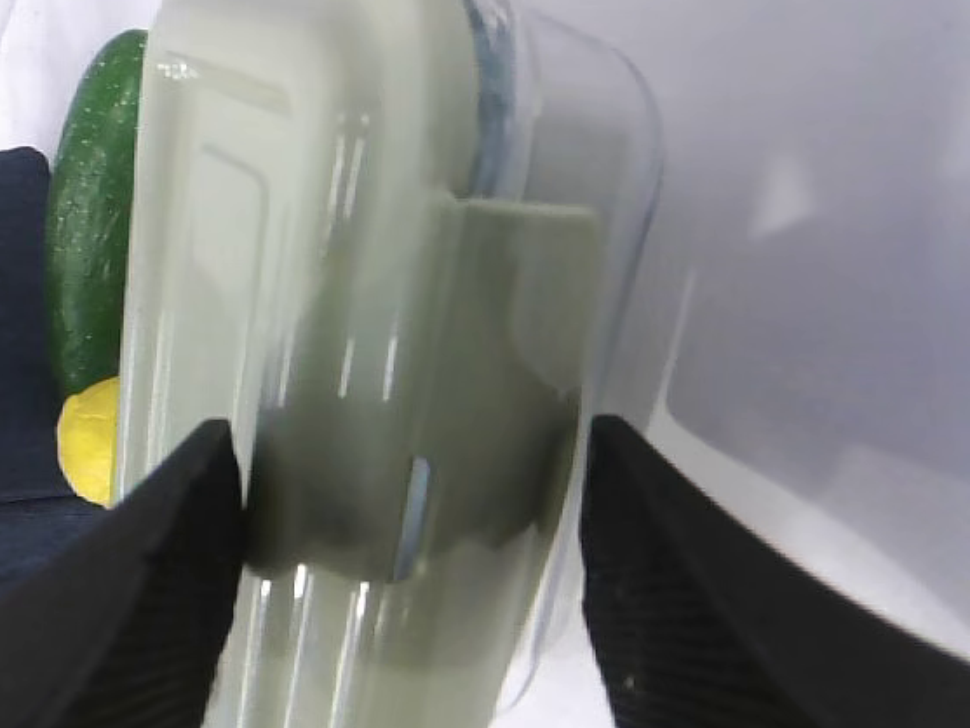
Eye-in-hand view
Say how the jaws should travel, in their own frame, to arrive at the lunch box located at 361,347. 0.5 cm left, 2.9 cm up, 1.5 cm back
